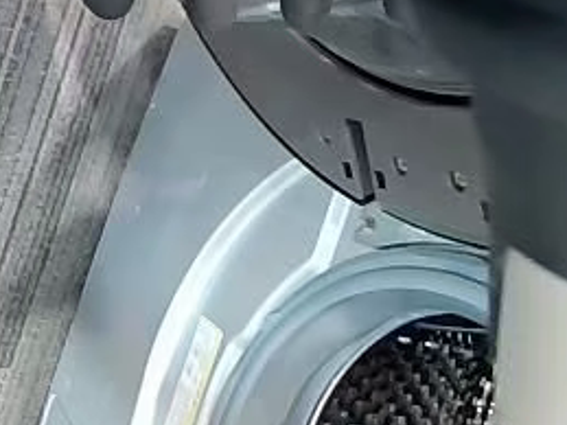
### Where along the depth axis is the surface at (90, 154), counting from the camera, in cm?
Somewhere near 62.6 cm.

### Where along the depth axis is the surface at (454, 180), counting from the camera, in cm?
Somewhere near 28.3 cm.

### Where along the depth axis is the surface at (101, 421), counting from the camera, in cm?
Somewhere near 55.5 cm.

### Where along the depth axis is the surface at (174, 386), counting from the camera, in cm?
Somewhere near 49.4 cm.

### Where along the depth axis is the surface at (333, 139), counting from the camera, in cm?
Somewhere near 34.3 cm.

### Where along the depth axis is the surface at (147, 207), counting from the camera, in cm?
Somewhere near 56.6 cm.

